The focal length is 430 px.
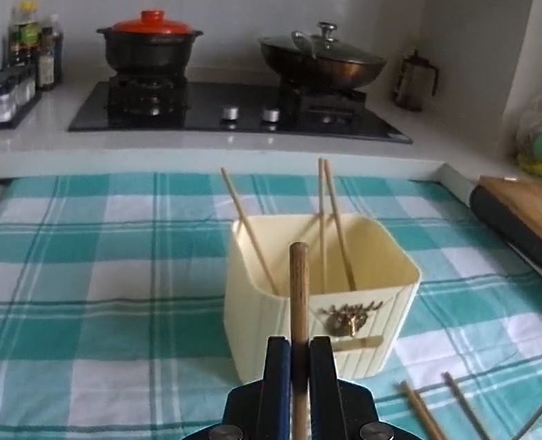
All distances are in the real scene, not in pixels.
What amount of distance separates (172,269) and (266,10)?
0.955 meters

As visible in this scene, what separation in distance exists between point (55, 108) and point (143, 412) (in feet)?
2.549

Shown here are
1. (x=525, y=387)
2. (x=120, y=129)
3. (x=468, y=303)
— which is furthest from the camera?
(x=120, y=129)

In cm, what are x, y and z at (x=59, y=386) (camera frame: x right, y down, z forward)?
(-20.6, 15.7, 35.4)

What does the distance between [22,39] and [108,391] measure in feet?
3.152

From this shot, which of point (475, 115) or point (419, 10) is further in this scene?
point (419, 10)

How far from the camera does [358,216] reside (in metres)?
0.461

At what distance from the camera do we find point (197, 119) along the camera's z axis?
883 millimetres

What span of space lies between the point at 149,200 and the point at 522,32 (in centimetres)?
95.6

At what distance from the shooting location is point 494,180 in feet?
2.561

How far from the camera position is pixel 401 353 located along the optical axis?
1.493ft

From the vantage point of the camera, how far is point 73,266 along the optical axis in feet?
1.678

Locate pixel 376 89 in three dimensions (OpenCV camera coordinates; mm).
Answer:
(352, -446, 1377)

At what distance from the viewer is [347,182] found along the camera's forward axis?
823 millimetres

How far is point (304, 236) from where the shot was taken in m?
0.451

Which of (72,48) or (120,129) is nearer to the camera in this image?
(120,129)

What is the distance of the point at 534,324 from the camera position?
20.34 inches

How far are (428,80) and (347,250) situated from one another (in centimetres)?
100.2

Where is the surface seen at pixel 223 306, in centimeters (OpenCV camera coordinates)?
(-5.5, 10.0, 49.1)

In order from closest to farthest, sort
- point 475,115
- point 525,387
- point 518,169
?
1. point 525,387
2. point 518,169
3. point 475,115

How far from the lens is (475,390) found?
0.411 metres

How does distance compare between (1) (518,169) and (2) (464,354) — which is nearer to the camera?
(2) (464,354)

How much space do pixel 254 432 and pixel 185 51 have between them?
96.7 cm
